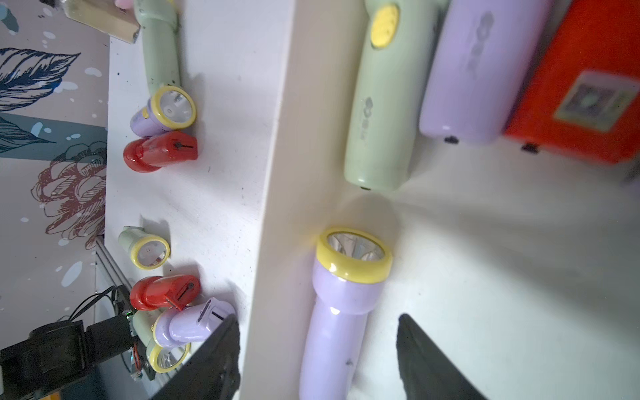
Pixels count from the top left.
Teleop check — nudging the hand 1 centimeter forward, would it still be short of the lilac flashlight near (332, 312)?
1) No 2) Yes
2
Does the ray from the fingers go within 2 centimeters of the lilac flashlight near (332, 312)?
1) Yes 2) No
2
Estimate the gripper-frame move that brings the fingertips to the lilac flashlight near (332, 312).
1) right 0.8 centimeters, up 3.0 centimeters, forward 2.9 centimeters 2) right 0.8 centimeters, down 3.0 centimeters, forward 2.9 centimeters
2
